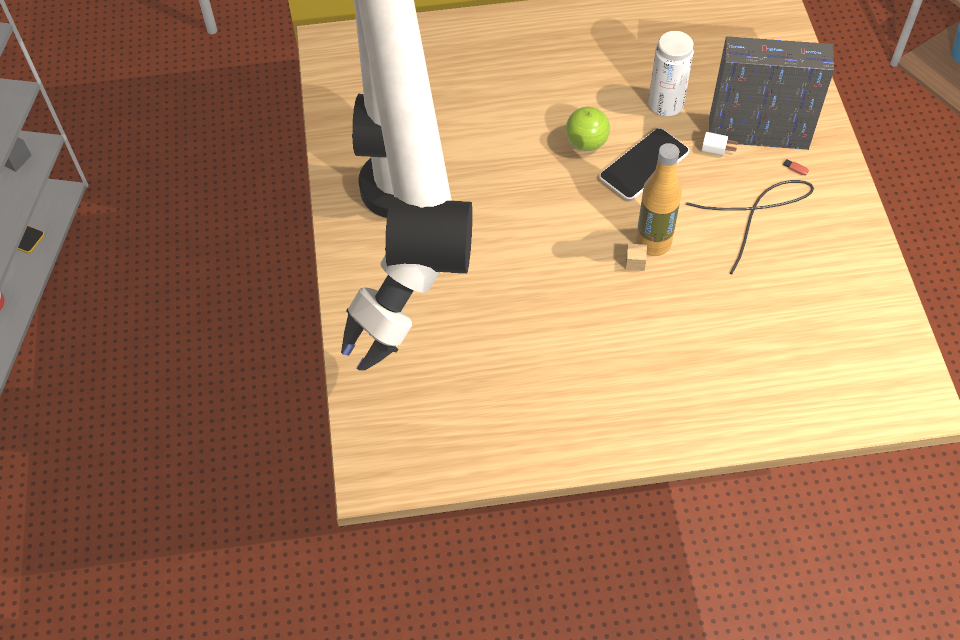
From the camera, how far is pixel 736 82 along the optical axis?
2028 millimetres

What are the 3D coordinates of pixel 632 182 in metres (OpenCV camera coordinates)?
(0.260, -0.234, 2.105)

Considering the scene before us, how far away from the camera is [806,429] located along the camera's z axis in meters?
1.858

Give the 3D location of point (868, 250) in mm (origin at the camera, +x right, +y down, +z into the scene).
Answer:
(639, -114, 2031)

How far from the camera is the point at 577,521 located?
269.4 cm

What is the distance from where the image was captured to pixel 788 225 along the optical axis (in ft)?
6.761

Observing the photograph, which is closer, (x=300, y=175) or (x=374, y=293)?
(x=374, y=293)

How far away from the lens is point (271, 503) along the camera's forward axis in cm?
272.9

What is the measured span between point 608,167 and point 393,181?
555mm

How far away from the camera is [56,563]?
8.739ft

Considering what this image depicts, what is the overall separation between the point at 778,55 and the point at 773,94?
0.232ft

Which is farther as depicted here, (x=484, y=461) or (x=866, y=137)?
(x=866, y=137)

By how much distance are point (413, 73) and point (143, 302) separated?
155.2 cm

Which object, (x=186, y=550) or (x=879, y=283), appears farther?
(x=186, y=550)

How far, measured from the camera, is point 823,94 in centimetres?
202.8

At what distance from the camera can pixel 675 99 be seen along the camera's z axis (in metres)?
2.151

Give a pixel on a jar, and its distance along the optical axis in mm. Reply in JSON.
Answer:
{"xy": [670, 73], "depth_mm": 2096}

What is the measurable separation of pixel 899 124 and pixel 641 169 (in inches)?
57.18
